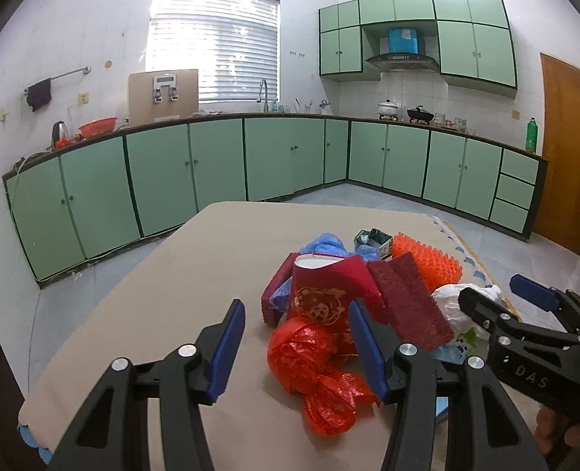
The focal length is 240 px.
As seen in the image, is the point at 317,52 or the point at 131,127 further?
the point at 317,52

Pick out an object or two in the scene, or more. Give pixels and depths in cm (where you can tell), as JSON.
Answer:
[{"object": "wooden door", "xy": [568, 150]}, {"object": "red paper cup", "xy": [324, 292], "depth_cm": 16.0}, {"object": "beige table", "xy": [178, 287], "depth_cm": 27.6}, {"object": "dark red box", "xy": [410, 299], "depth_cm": 15.6}, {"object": "crumpled red plastic bag", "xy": [305, 354], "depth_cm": 14.4}]

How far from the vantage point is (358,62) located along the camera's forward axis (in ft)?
6.88

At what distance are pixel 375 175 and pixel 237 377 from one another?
2.54 meters

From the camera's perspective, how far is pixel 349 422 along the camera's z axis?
114 millimetres

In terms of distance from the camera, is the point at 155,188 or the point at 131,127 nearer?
the point at 131,127

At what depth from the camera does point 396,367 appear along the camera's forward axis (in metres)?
0.07

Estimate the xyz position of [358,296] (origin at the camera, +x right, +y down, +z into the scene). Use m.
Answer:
(0.046, 0.041, 0.153)

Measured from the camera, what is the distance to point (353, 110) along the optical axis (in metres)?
2.80

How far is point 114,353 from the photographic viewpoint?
0.17 metres

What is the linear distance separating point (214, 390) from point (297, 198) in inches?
85.88

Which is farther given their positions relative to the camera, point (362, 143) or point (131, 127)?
point (362, 143)

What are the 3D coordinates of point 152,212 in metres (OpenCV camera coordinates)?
(-0.905, -0.152, 1.394)

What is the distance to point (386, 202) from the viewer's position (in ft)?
6.96

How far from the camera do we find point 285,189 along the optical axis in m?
2.12

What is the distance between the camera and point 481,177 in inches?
61.14

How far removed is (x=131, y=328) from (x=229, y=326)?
0.20m

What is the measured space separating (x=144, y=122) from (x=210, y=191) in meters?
0.72
